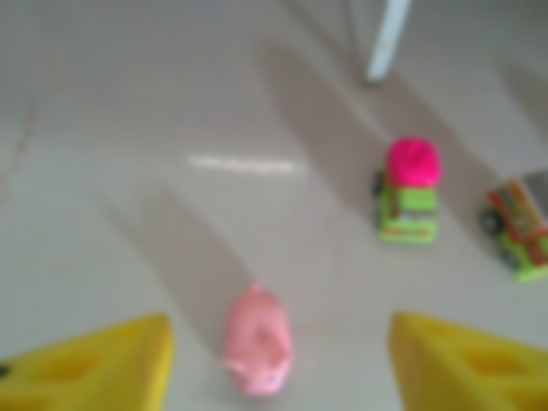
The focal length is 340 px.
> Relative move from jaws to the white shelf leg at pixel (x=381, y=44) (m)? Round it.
0.06m right, then 0.07m up, then 0.15m forward
